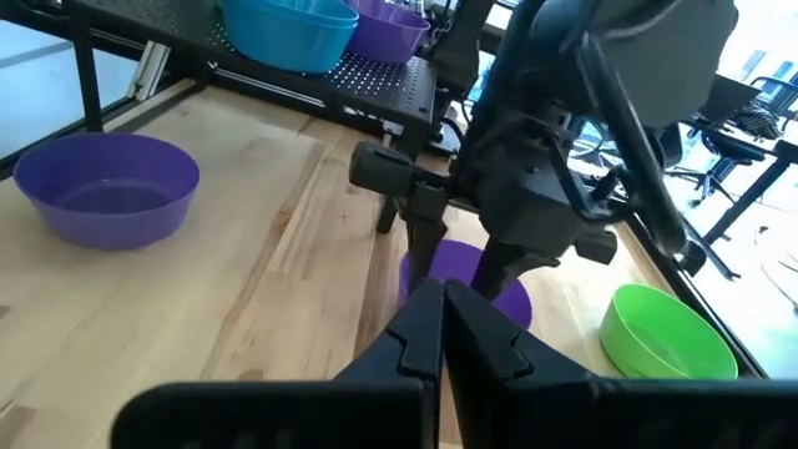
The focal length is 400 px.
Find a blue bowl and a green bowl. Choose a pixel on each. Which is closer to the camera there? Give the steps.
Blue bowl: pixel (289, 41), depth ≈ 32.4 cm
Green bowl: pixel (663, 344), depth ≈ 42.5 cm
Compare the depths: 32.4 < 42.5
Answer: blue bowl
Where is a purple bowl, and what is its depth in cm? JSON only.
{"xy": [106, 185], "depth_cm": 35.6}
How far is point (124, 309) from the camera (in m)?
0.276
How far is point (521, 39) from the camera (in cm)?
20.5
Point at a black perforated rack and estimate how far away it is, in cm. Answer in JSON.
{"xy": [387, 91], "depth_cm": 38.5}
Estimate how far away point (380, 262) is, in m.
0.400
